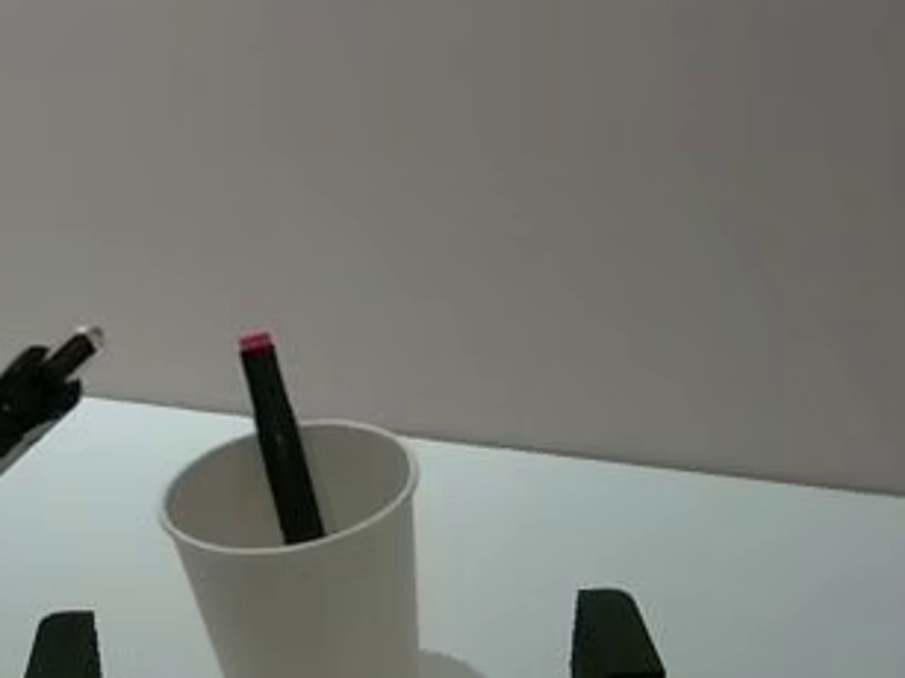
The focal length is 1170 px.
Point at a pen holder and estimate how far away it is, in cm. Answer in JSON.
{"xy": [308, 620], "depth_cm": 36.2}
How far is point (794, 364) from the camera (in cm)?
51.9
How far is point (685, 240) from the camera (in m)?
0.523
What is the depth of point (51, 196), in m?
0.718
